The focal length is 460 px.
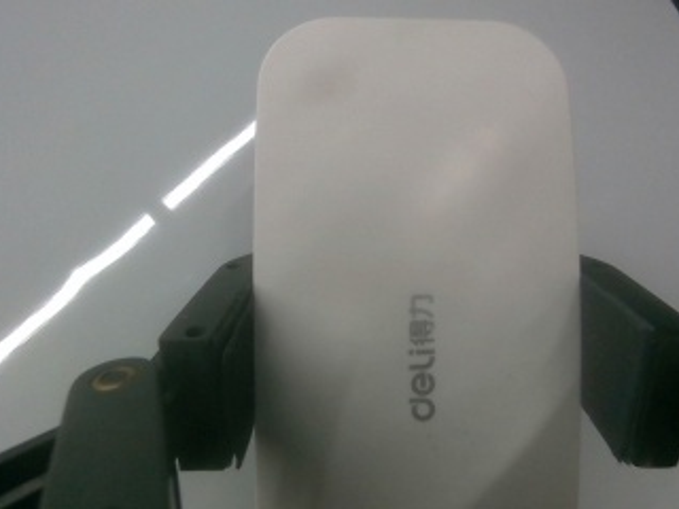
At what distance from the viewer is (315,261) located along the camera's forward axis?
8.7 centimetres

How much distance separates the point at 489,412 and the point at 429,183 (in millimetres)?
45

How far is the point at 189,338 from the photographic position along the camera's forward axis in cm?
7.0

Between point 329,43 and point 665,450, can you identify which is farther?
point 329,43

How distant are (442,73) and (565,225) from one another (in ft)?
0.125

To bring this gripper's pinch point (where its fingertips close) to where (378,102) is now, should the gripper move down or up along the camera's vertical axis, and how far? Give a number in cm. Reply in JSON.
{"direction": "up", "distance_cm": 3.7}

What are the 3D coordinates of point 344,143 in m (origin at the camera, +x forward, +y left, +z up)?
(0.089, -0.001, 0.021)

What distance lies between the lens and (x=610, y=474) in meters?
0.158

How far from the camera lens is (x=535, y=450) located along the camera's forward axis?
0.084m

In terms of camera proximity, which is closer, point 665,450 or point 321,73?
point 665,450

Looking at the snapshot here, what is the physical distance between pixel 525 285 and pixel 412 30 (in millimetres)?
54

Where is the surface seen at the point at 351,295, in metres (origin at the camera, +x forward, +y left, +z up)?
(0.086, -0.002, -0.008)

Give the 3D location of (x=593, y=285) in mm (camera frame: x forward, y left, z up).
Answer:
(82, -47, -6)

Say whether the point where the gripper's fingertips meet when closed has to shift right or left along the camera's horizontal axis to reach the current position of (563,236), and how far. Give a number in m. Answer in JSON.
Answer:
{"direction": "right", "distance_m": 0.027}

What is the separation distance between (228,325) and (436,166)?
4.8cm

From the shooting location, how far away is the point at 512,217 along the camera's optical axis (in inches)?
3.41

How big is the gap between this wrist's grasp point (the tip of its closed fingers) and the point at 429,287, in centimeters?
2.7

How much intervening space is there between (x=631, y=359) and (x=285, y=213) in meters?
0.064

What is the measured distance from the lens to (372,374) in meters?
0.085

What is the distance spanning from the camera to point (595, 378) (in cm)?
8.1

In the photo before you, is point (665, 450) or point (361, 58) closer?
point (665, 450)

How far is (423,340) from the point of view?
0.085 m

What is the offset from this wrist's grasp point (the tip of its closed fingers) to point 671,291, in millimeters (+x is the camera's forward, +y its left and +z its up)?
(74, -125, -8)

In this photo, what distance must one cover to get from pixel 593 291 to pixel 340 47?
0.219 ft

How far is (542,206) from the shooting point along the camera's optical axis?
8.7 centimetres
